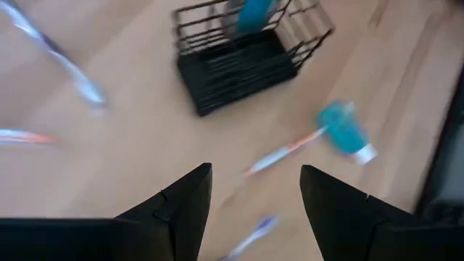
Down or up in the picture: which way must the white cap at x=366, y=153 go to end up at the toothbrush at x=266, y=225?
down

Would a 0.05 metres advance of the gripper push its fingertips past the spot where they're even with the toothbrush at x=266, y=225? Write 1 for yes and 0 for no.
0

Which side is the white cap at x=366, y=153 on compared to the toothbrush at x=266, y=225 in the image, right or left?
right

